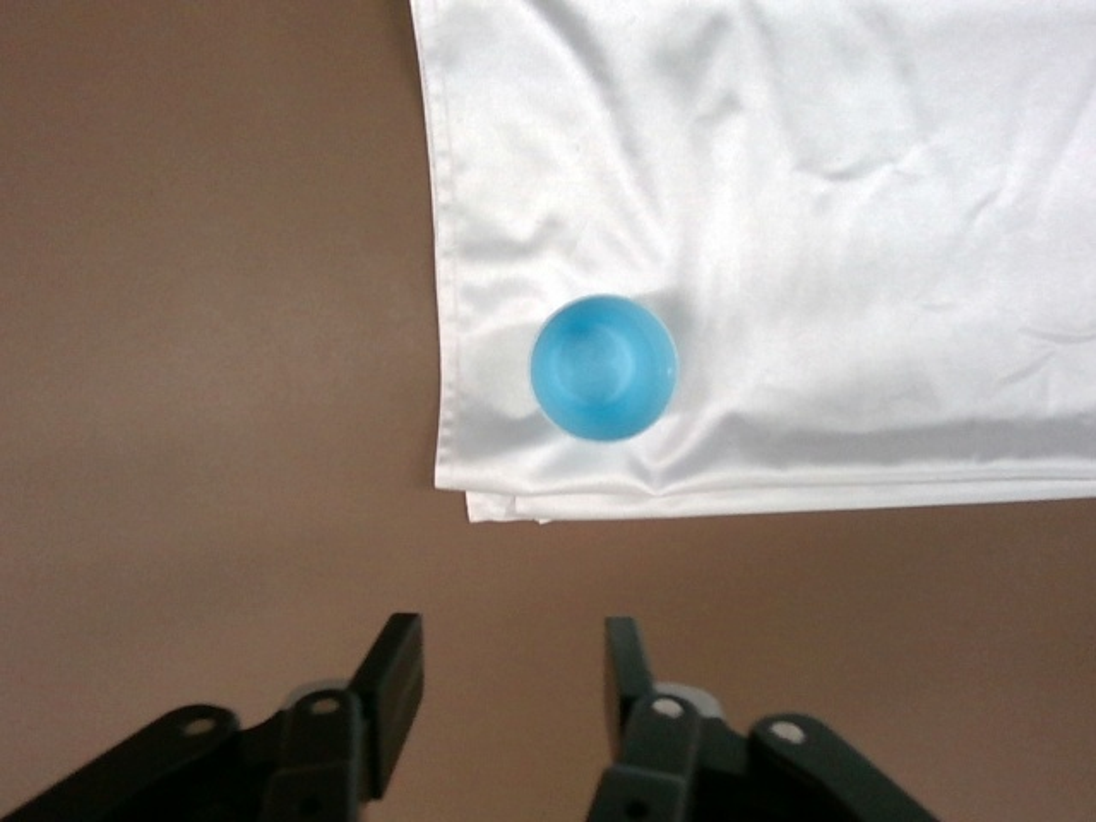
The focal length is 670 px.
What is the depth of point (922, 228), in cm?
40.8
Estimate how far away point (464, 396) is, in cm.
41.9
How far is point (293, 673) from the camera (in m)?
0.452
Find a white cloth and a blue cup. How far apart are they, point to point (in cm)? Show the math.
White cloth: at (843, 189), depth ≈ 40.5 cm
Blue cup: at (603, 369), depth ≈ 39.0 cm
Offset across the image ≈ 18.6 cm
Depth offset = 40.5 − 39.0 = 1.5 cm
Distance = √(offset across the image² + depth offset²) = √(18.6² + 1.5²) = 18.7 cm
